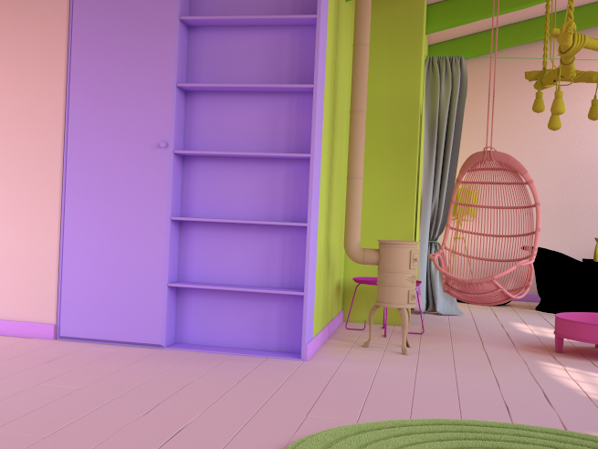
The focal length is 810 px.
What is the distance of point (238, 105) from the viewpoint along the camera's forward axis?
19.1 ft

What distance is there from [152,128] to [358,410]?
2.56m

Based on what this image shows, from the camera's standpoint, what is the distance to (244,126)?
581 centimetres

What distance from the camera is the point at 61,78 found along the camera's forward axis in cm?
579

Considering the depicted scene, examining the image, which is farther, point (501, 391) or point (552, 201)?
point (552, 201)

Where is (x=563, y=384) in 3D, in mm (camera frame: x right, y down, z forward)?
(1657, 1006, 5210)

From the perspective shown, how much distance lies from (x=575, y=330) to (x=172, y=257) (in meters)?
3.08

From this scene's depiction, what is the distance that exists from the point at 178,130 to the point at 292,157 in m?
0.85

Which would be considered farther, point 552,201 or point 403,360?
point 552,201

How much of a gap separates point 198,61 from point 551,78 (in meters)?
2.88

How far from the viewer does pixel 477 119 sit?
1065 centimetres

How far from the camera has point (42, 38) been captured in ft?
19.1

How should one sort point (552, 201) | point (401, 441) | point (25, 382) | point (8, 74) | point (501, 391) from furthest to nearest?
point (552, 201)
point (8, 74)
point (501, 391)
point (25, 382)
point (401, 441)

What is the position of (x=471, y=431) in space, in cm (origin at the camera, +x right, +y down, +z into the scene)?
(78, 94, 374)

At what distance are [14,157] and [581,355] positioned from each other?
4.58 m

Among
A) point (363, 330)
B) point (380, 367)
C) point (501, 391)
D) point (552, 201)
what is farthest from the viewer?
point (552, 201)

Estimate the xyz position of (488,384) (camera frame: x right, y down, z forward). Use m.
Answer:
(1.17, 0.99, 5.08)

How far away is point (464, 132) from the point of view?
1068 centimetres

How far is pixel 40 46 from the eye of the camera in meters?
5.82

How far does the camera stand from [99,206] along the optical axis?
5725mm

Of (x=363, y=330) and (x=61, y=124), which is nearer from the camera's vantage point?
(x=61, y=124)

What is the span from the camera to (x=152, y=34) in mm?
5650

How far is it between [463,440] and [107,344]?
9.81 feet
